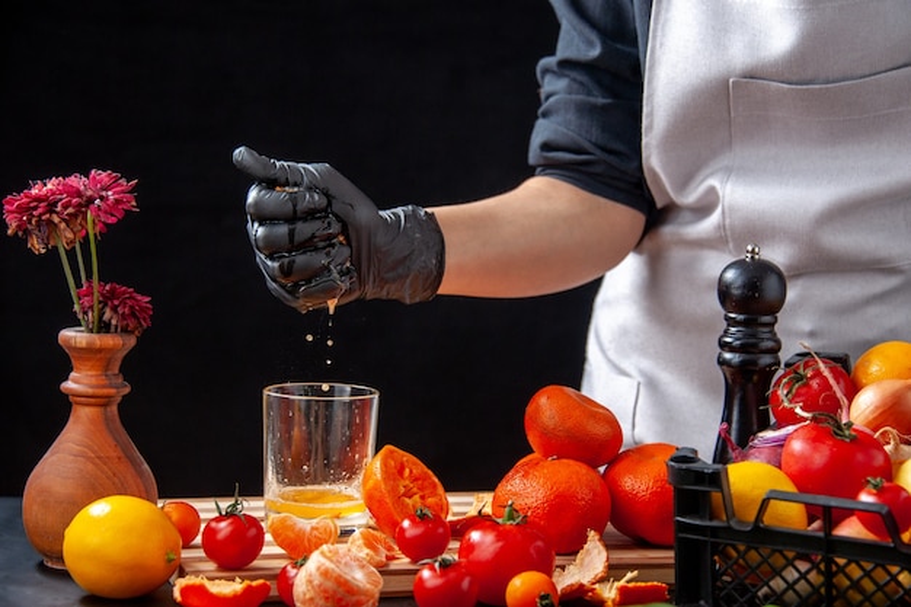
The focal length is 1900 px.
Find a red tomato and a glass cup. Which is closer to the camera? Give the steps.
Red tomato: at (834, 459), depth ~ 115.2 cm
Glass cup: at (317, 449), depth ~ 142.7 cm
Depths: 115.2 < 142.7
Closer: red tomato
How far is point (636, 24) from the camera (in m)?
1.758
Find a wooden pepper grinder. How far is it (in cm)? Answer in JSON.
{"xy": [748, 344], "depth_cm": 131.7}
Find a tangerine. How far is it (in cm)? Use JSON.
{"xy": [556, 500], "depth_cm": 132.7}
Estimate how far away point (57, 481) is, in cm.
136.2
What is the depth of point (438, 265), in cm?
165.3
